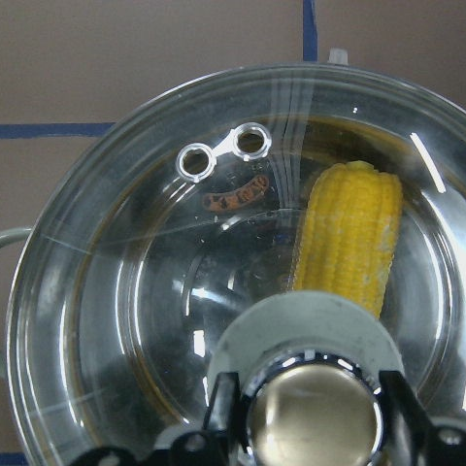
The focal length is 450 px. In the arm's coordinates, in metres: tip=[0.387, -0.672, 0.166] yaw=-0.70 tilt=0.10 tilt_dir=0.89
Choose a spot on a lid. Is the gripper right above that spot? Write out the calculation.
Lid: pixel (198, 169)
Going straight down, the gripper lands at: (309, 398)
Error right in the image ≈ -0.048 m
Error up in the image ≈ 0.090 m
Image right, in the arm's axes = (cos(yaw), sin(yaw)) = (cos(-0.70), sin(-0.70)) = (0.765, -0.644)
Image up, in the arm's axes = (-sin(yaw), cos(yaw)) = (0.644, 0.765)
Move = error right · image right + error up · image up = -0.048 · (0.765, -0.644) + 0.090 · (0.644, 0.765) = (0.021, 0.100) m
Goal = tip + move = (0.387, -0.672) + (0.021, 0.100) = (0.408, -0.572) m
Distance to move = √(0.021² + 0.100²) = 0.102 m
Lined up (within 0.02 m)? 0.102 ≥ 0.02, so no
